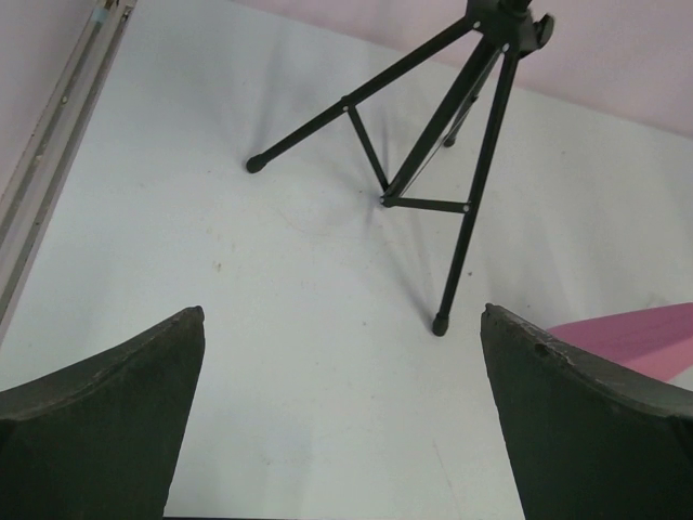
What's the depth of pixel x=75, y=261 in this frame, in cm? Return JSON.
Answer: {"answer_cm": 46}
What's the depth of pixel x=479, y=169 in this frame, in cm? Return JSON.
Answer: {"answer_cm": 44}
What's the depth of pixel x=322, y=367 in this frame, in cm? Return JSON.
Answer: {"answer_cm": 49}
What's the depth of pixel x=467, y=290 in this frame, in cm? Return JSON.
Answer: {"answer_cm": 59}
